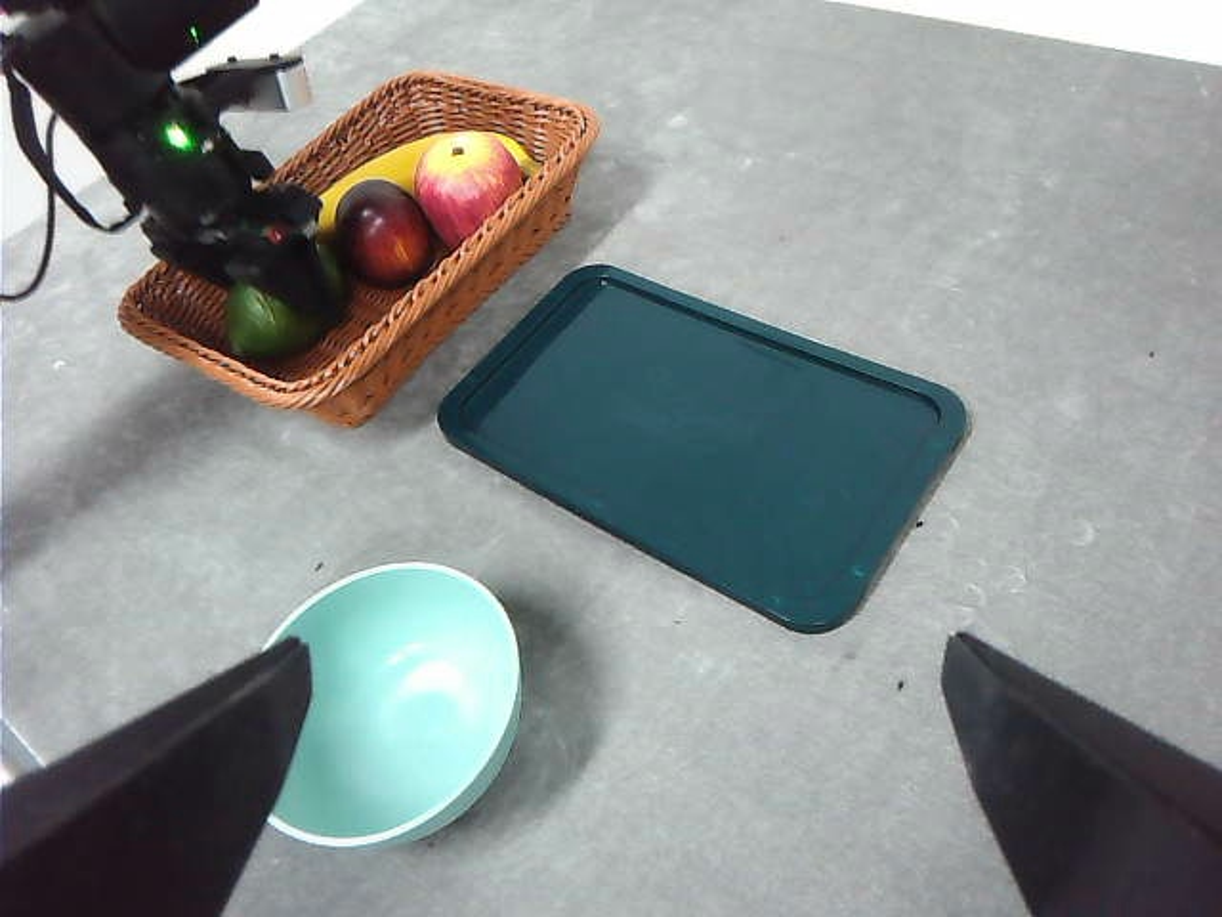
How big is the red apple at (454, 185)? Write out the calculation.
Actual size ≈ 6.1 cm
Edges: (426, 212), (499, 144)
Size in pixels = √((499 − 426)² + (212 − 144)²) = 100 px
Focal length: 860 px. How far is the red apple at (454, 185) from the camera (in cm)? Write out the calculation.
Depth = focal length × actual size ÷ size in pixels = 860 × 6.1 ÷ 100 = 52.5 cm
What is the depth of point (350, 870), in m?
0.37
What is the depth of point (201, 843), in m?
0.10
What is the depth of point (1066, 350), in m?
0.48
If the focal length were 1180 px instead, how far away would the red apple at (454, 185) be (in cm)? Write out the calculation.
Depth = focal length × actual size ÷ size in pixels = 1180 × 6.1 ÷ 100 = 72.0 cm
